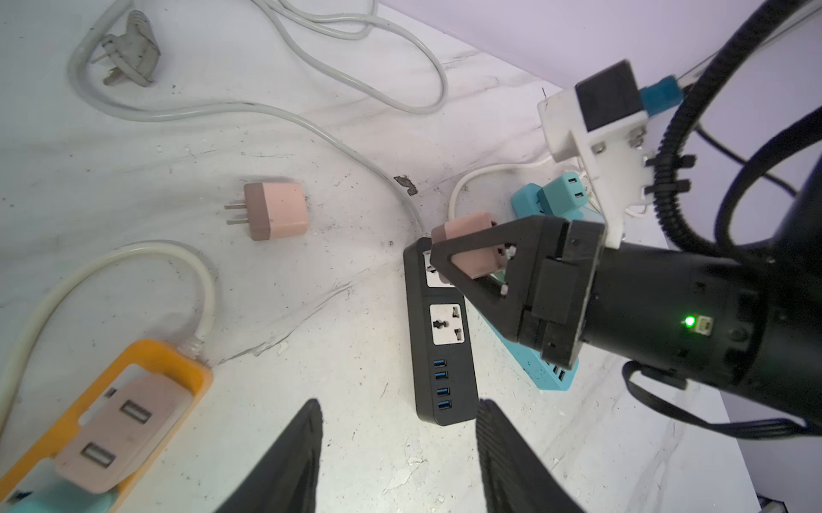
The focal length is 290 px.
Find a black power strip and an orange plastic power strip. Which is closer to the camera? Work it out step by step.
Black power strip: at (446, 396), depth ≈ 25.0 cm
Orange plastic power strip: at (155, 355), depth ≈ 17.8 cm
Depths: 17.8 < 25.0
Answer: orange plastic power strip
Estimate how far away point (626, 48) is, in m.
0.544
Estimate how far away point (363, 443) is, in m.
0.239
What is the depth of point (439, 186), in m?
0.361
